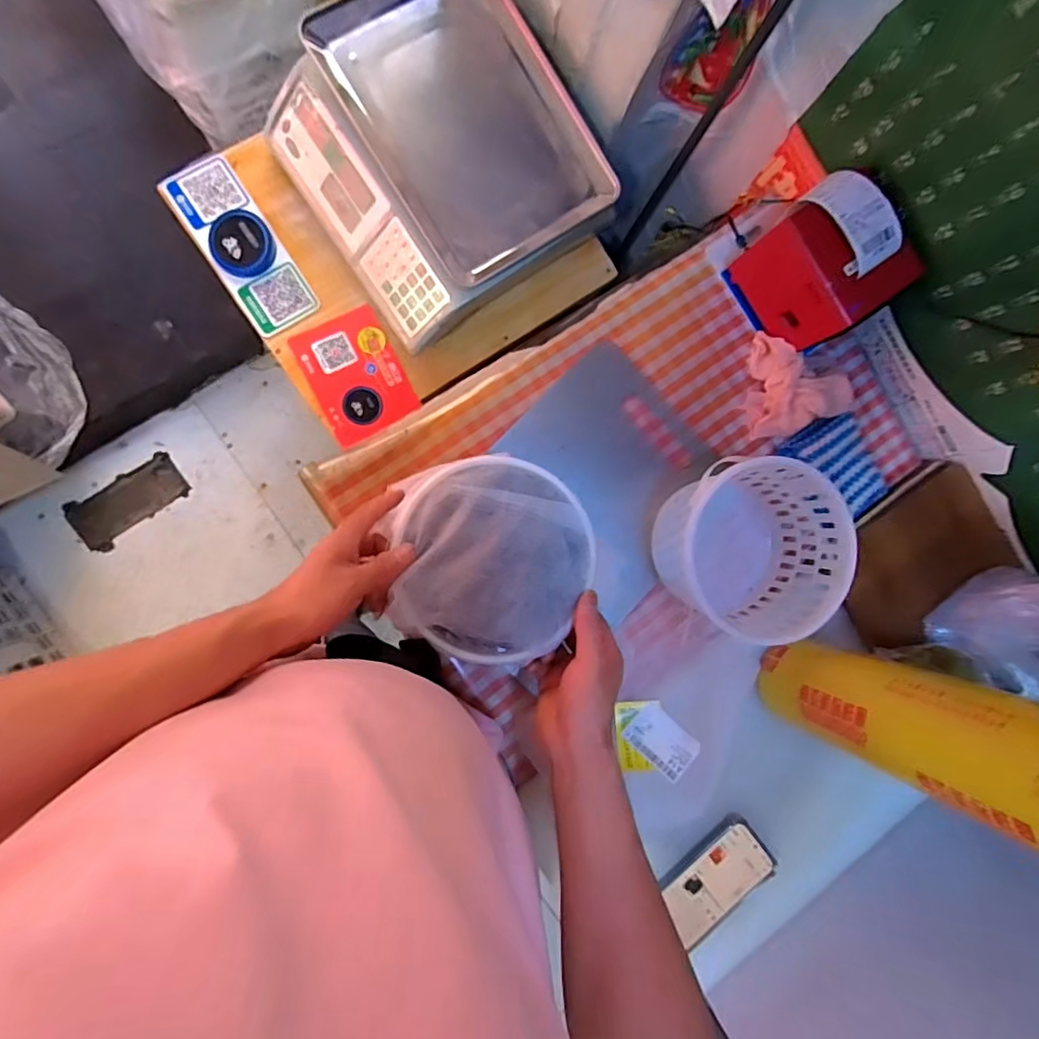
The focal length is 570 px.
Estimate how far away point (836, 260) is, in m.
0.539
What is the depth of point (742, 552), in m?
0.535
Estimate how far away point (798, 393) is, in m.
0.627
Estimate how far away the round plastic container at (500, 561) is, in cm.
47.9
